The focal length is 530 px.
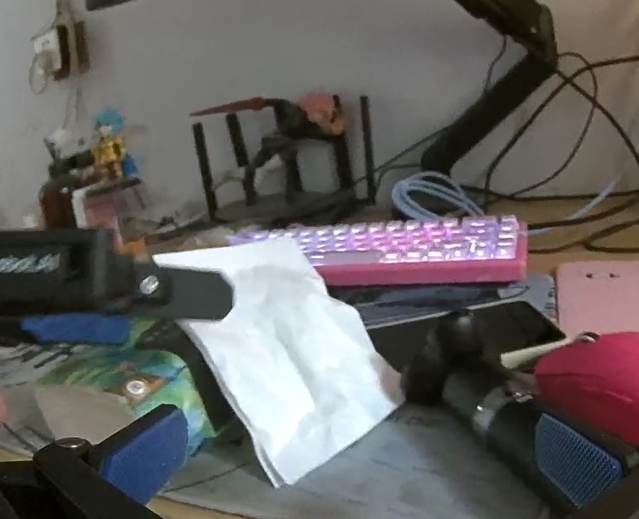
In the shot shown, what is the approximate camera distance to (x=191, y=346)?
0.831 ft

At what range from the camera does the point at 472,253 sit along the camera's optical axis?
0.44m

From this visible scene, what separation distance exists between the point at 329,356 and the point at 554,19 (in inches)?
22.98

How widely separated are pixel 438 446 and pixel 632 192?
0.53 metres

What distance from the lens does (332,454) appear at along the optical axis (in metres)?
0.24

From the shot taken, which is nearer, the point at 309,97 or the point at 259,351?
the point at 259,351

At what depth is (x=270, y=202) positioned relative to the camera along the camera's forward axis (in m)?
0.79

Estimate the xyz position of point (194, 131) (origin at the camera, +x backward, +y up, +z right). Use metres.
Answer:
(-0.808, 0.198, -0.195)

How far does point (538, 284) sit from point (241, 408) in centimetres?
27.3

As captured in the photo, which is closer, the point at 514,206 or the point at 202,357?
the point at 202,357

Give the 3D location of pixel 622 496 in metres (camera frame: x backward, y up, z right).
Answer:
(-0.065, -0.035, 0.044)

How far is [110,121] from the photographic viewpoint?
65.4 centimetres

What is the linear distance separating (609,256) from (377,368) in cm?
30.0

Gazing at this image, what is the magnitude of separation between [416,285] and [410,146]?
321 millimetres

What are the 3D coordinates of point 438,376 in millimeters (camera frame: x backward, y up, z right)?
(-257, -57, 58)

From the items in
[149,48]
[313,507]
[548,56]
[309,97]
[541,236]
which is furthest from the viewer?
[149,48]

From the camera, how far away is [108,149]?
658 mm

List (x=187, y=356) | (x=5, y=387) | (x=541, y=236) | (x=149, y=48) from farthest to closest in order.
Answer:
(x=149, y=48)
(x=541, y=236)
(x=5, y=387)
(x=187, y=356)

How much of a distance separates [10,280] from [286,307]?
0.507ft

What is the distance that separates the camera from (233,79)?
833 millimetres

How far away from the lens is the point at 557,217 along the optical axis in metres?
0.59

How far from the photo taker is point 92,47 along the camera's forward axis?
3.061ft
